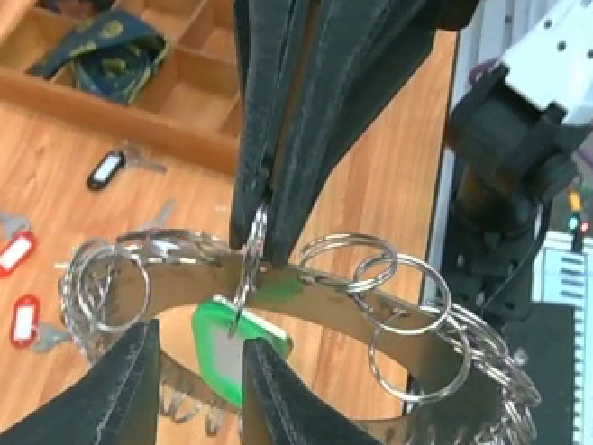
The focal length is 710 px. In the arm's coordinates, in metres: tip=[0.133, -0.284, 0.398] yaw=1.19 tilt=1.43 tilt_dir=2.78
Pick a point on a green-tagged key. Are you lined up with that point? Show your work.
Green-tagged key: pixel (217, 348)
Where the gripper would land if it went straight down: (209, 392)
Offset right in the picture: about 0.003 m
Offset up in the picture: about 0.009 m
Picture right, in the arm's axes = (cos(yaw), sin(yaw)) = (cos(1.19), sin(1.19)) = (0.372, 0.928)
Picture up, in the arm's axes = (-sin(yaw), cos(yaw)) = (-0.928, 0.372)
Move = offset right * picture right + offset up * picture up = 0.003 * (0.372, 0.928) + 0.009 * (-0.928, 0.372) = (-0.007, 0.006) m
Goal = tip + move = (0.133, -0.284) + (-0.007, 0.006) = (0.126, -0.278) m
Length of the move = sqrt((-0.007)^2 + 0.006^2) = 0.009 m
Lined up (within 0.02 m)? 0.009 < 0.02, so yes
